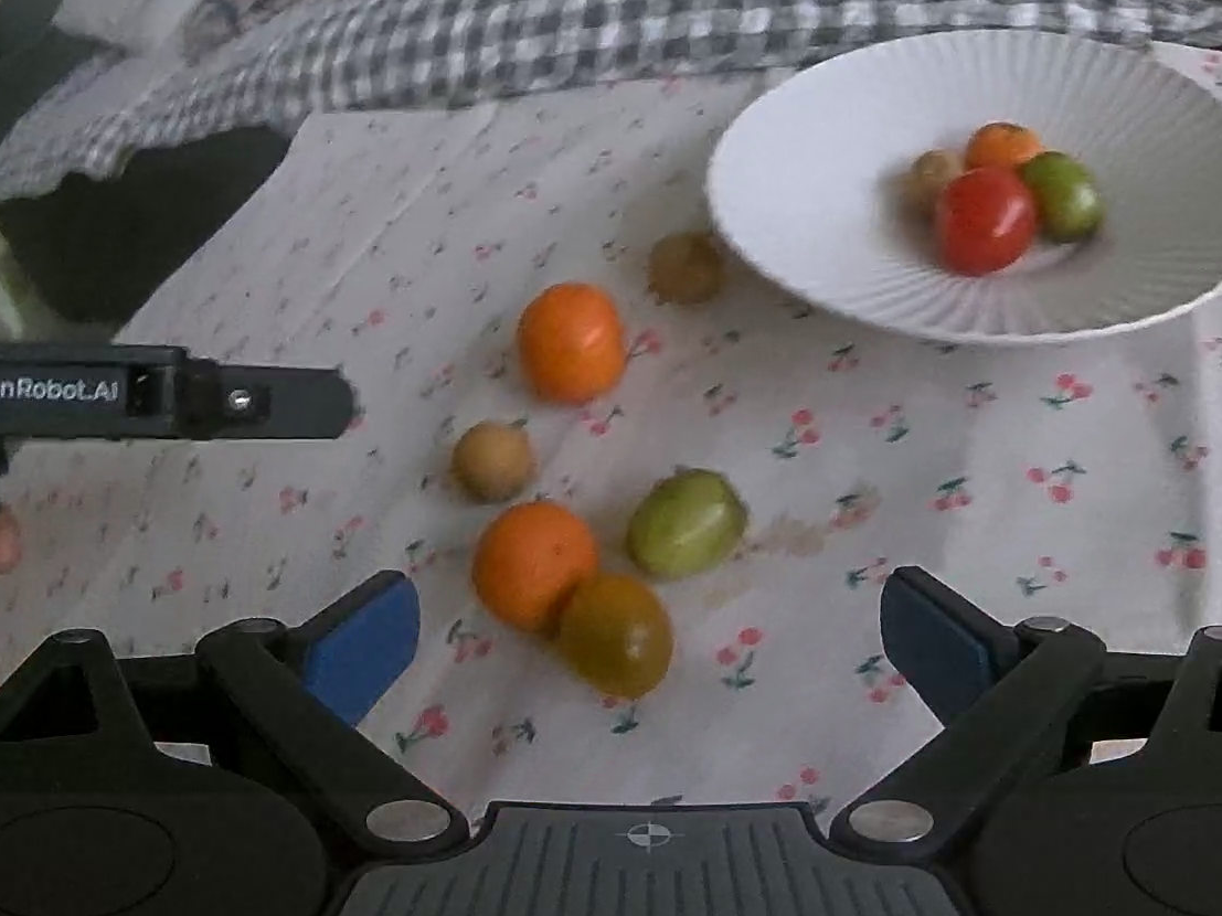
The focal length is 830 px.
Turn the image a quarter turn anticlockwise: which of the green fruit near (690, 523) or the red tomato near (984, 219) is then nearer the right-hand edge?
The green fruit.
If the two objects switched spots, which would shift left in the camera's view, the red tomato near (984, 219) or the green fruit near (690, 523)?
The red tomato.
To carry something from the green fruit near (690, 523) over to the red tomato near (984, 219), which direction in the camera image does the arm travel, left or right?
Right.
